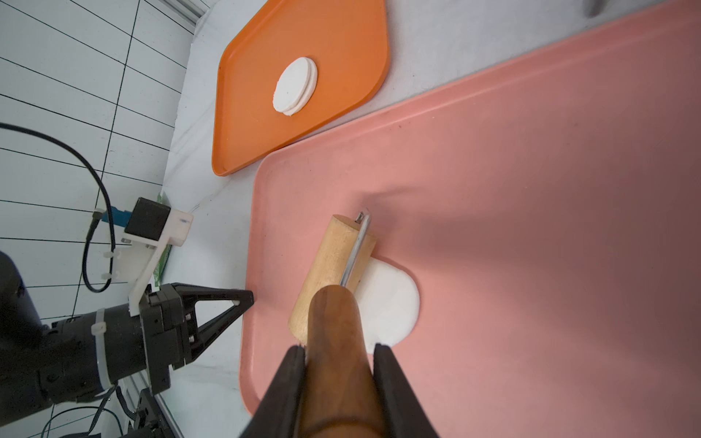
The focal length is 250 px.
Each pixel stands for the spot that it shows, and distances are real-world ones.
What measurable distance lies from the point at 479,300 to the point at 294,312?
0.418 feet

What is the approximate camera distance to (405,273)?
182 millimetres

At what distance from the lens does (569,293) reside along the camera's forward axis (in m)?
0.13

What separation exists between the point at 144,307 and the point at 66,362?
0.05 metres

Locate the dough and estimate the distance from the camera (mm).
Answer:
(391, 303), 185 mm

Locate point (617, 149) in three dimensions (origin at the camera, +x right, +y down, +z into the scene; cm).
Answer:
(14.2, -3.4, 12.7)

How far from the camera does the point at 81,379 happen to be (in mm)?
179

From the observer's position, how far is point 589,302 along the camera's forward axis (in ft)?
0.41

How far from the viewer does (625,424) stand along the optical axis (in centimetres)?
11.3

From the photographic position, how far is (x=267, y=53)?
1.143ft

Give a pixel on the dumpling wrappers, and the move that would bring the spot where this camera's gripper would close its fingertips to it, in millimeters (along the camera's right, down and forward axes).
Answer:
(295, 85), offset (-55, -193, 183)

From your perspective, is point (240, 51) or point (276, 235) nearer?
point (276, 235)

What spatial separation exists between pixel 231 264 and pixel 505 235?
30.7 centimetres

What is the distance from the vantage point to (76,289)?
0.50m

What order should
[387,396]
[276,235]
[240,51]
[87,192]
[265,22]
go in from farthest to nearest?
[87,192], [240,51], [265,22], [276,235], [387,396]

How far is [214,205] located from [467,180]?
1.145 ft

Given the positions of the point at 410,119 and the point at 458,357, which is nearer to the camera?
the point at 458,357

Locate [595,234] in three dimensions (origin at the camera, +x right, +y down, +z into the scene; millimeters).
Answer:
(131, 7, 127)

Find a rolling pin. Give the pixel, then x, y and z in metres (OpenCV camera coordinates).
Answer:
[329,265], at (-0.010, 0.030, 0.173)

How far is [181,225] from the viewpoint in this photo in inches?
9.01
